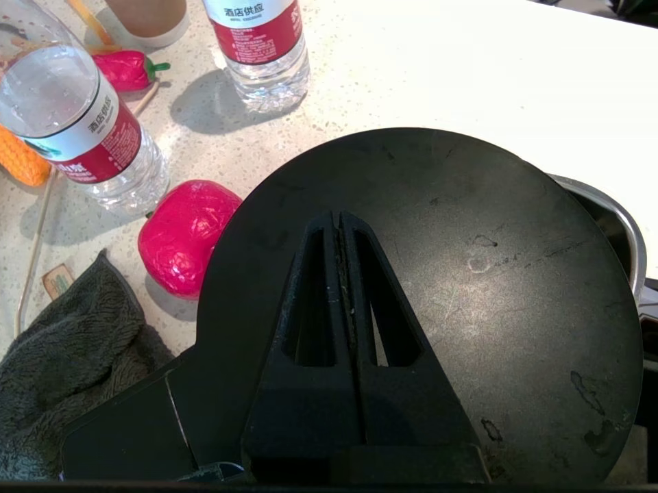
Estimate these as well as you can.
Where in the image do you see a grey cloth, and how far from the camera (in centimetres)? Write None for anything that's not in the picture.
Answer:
(57,370), 26.3 centimetres
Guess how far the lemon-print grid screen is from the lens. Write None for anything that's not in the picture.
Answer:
None
